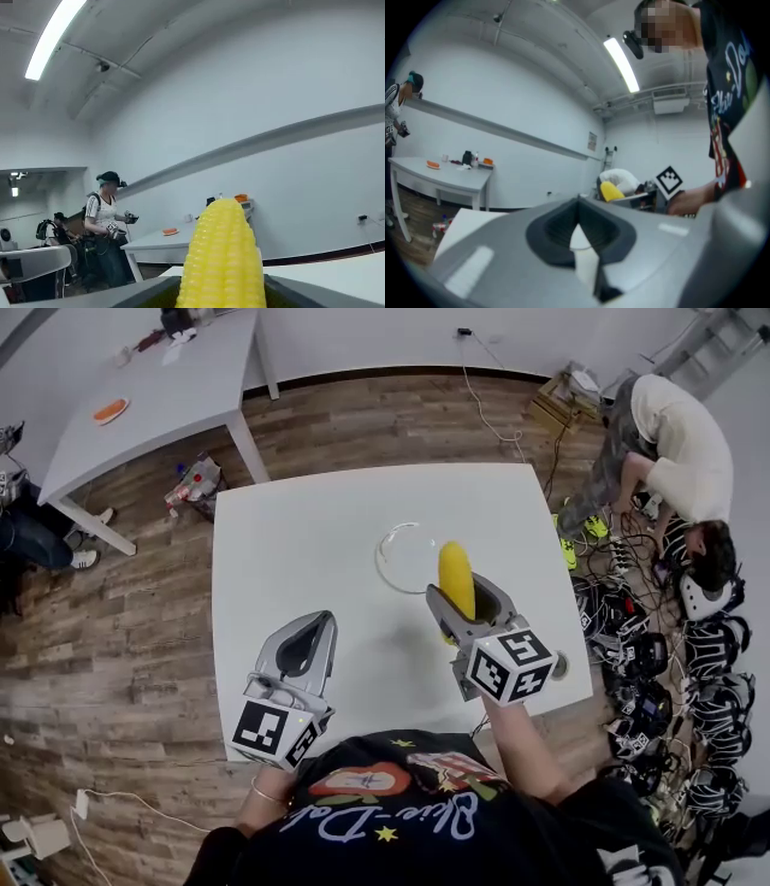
[INFO] estimated depth of pixel (148,174): 2.4 meters
[INFO] estimated depth of pixel (119,270): 1.2 meters
[INFO] estimated depth of pixel (69,175): 4.2 meters
[INFO] estimated depth of pixel (151,212): 2.4 meters
[INFO] estimated depth of pixel (146,193): 2.5 meters
[INFO] estimated depth of pixel (284,231): 1.4 meters
[INFO] sensor-to-pixel (247,54) distance: 1.7 meters
